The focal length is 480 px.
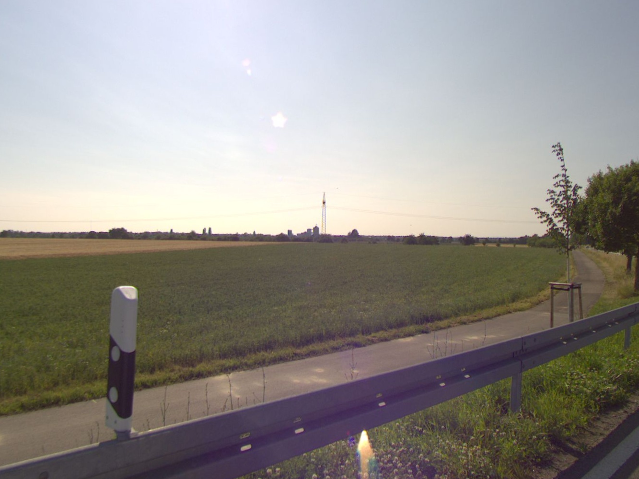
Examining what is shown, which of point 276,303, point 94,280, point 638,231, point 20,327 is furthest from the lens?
point 94,280

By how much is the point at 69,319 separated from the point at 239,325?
6580mm

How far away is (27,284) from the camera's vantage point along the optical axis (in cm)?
2944

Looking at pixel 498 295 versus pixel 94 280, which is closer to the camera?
pixel 498 295

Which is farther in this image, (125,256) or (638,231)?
(125,256)

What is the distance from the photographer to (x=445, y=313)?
73.0 feet

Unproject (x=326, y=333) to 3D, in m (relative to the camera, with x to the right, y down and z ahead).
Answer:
(0.24, 3.18, 16.79)

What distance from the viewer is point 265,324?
17786 millimetres

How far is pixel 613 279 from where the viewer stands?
42336 mm

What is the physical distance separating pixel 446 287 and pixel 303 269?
63.9 feet

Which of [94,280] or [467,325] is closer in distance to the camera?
[467,325]

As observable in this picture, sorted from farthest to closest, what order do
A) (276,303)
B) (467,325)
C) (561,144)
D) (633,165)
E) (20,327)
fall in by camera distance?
(633,165) > (276,303) > (467,325) > (20,327) > (561,144)

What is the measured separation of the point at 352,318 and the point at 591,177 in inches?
1348

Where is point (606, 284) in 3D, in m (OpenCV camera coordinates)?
(23.20, 3.56, 39.73)

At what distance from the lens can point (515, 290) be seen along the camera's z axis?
31027mm

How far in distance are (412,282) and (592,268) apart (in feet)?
111

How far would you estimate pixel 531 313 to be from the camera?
2422cm

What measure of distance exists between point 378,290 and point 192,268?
2596cm

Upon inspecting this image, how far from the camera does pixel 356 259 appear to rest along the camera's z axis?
2671 inches

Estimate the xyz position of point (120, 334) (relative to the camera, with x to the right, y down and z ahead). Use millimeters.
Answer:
(-6396, 2933, 14917)

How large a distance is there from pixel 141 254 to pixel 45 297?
2146 inches

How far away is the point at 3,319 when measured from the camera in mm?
17063

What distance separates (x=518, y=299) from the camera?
95.7ft
